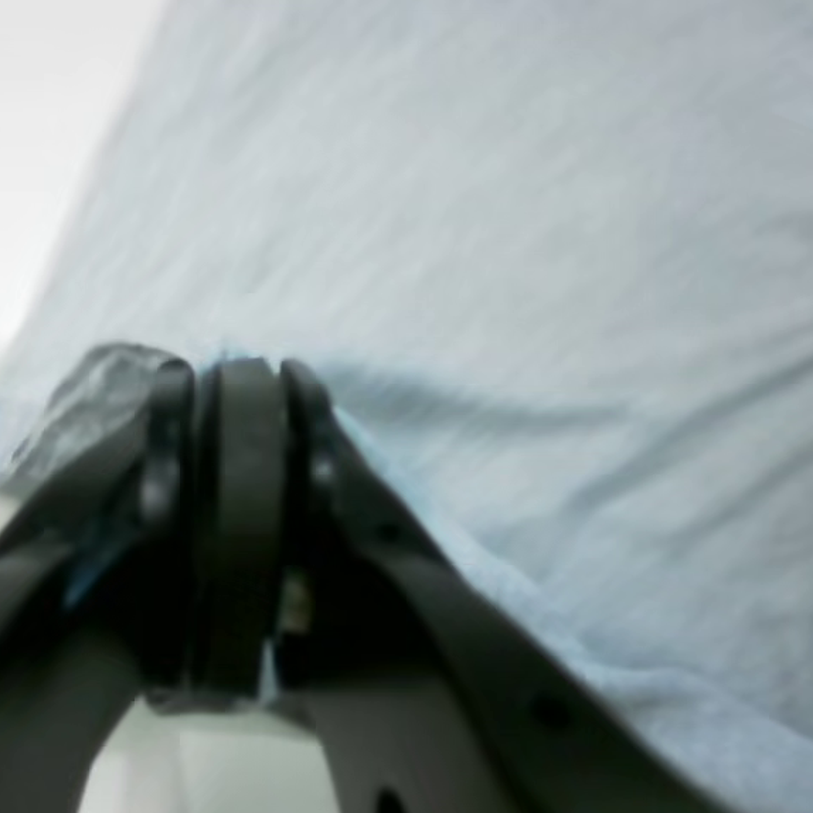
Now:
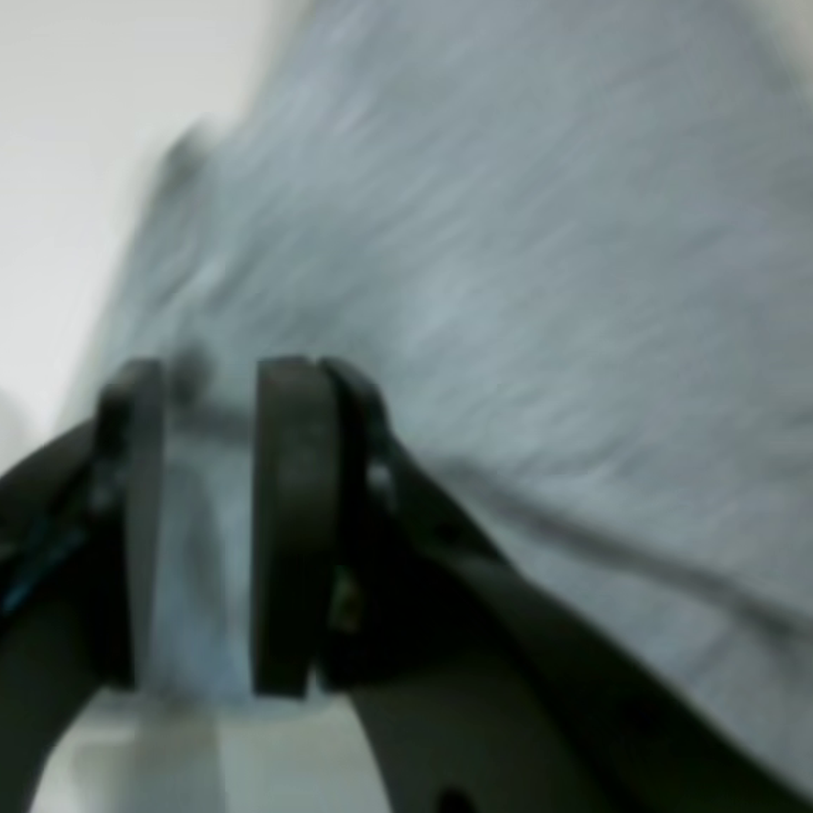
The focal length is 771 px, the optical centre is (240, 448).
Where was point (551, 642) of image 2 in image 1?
on the gripper
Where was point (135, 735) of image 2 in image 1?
hidden
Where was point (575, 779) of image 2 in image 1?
on the gripper
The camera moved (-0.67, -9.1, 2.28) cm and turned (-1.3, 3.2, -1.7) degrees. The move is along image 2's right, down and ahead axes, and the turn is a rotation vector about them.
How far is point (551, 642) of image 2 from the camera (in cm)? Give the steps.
Same point in image 1: it moves with the camera, so can't triangulate
Depth by eye ~ 6.9 cm
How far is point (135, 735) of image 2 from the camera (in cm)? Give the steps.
Same point in image 1: hidden, so can't triangulate
Depth by eye ~ 20.1 cm
